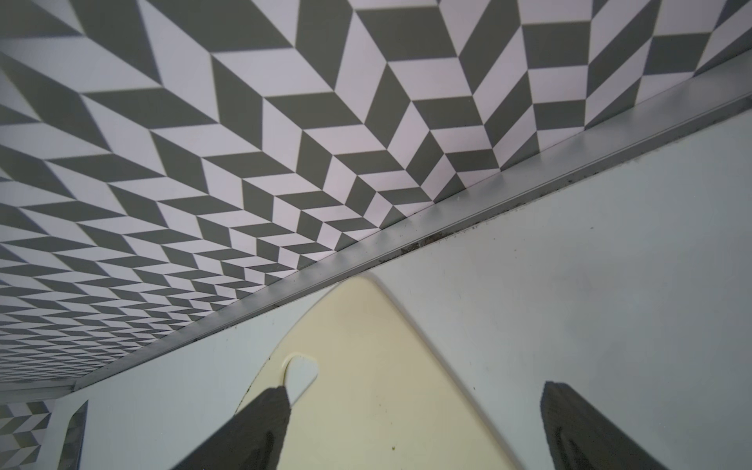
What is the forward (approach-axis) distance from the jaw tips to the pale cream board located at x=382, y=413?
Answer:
4.6 centimeters
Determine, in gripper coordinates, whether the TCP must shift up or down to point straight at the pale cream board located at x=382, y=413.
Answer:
down
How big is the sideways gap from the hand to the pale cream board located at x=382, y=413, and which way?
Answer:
left: 0.6 centimeters
